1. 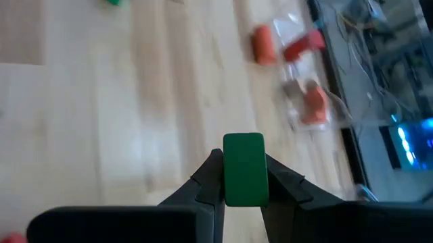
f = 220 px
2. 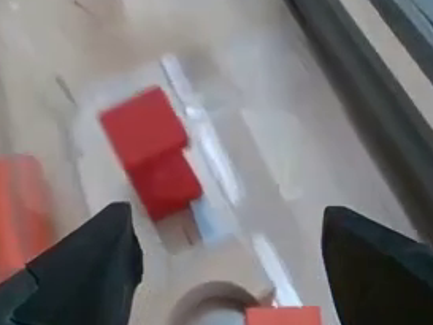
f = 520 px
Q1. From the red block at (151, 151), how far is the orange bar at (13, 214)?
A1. 3.2 inches

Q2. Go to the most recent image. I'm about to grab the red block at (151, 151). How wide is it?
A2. 1.1 inches

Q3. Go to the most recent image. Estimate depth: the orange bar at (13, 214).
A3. 9.5 inches

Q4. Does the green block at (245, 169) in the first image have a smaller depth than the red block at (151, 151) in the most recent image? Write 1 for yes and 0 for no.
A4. 1

